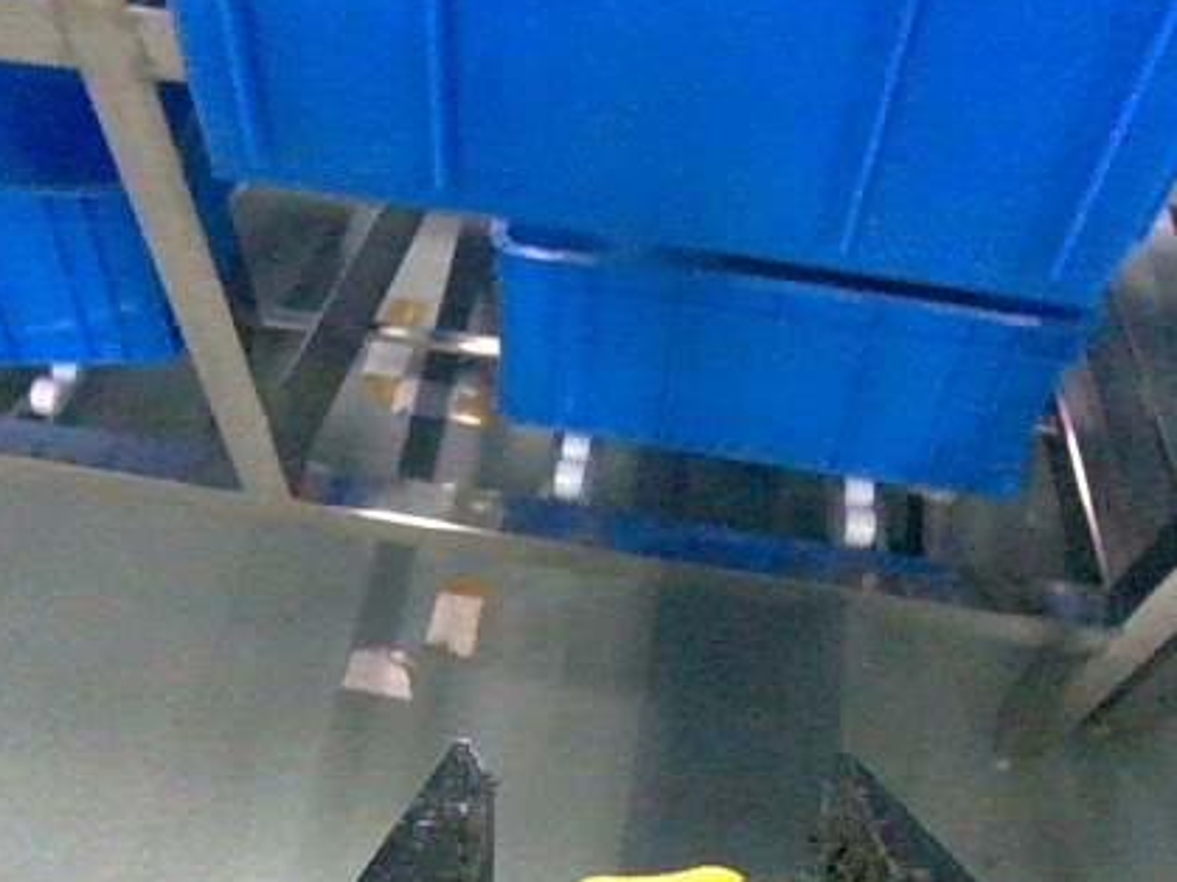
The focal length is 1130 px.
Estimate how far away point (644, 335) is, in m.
0.83
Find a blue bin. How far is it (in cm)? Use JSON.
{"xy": [790, 366], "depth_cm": 82.6}
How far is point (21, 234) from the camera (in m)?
0.85
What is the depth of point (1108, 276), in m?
0.36
